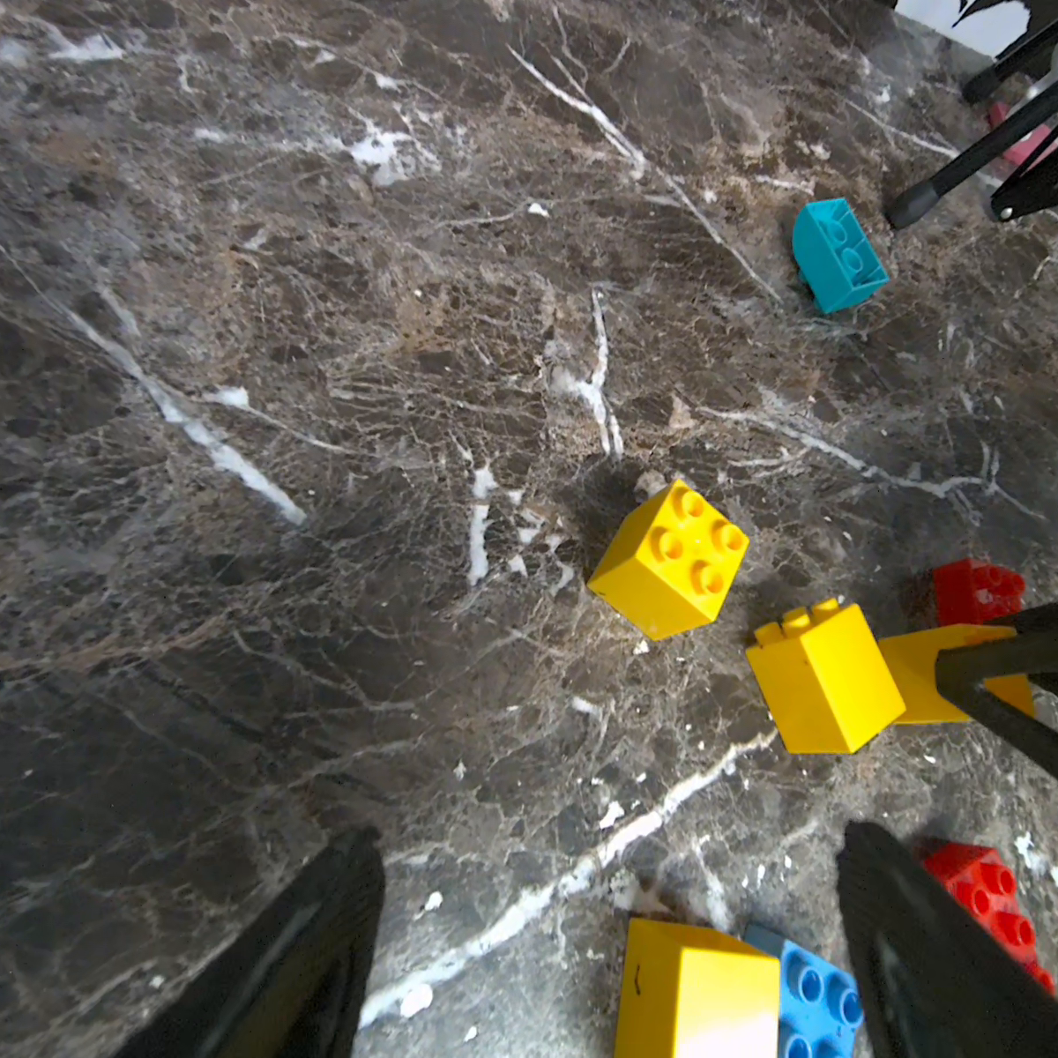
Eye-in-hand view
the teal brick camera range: 0.299 meters
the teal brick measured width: 0.041 meters
